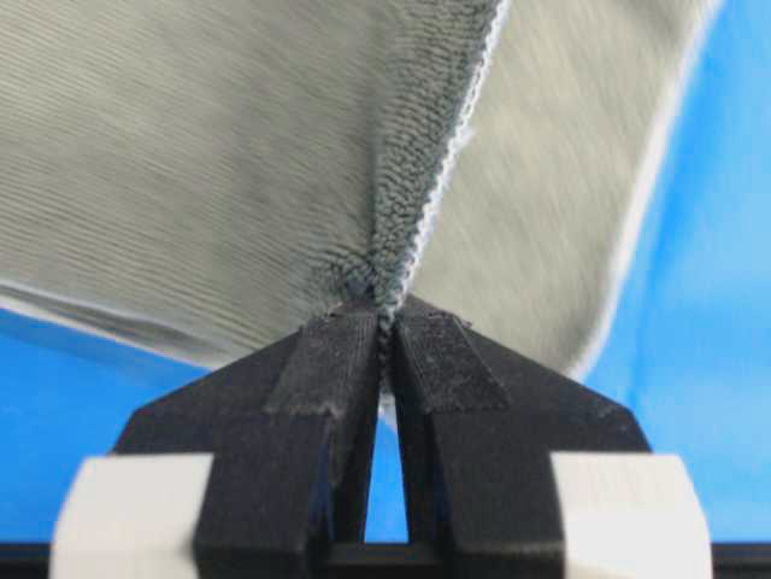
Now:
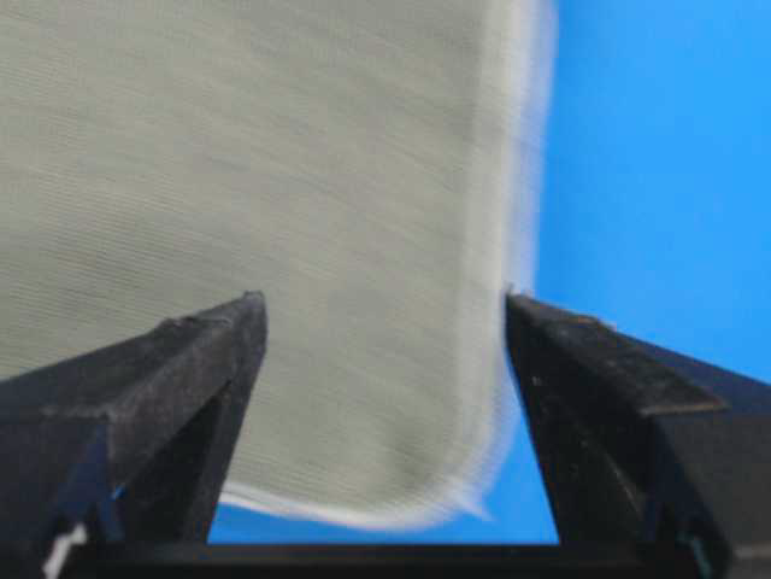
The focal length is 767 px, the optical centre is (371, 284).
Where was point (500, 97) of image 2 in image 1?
out of view
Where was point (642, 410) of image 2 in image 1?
on the gripper
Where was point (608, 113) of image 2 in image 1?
out of view
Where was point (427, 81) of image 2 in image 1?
out of view
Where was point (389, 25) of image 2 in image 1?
out of view
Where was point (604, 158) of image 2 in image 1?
out of view
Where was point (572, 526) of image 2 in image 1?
on the gripper
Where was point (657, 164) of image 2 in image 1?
out of view
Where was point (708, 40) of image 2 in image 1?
out of view
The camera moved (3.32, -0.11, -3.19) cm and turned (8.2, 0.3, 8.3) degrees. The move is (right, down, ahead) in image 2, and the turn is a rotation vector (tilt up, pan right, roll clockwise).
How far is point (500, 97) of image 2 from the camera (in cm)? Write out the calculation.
Same point in image 1: out of view, so can't triangulate
Depth by eye ≈ 26.2 cm
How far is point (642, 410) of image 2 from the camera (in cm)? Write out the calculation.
Same point in image 1: it moves with the camera, so can't triangulate
Depth by eye ≈ 8.9 cm
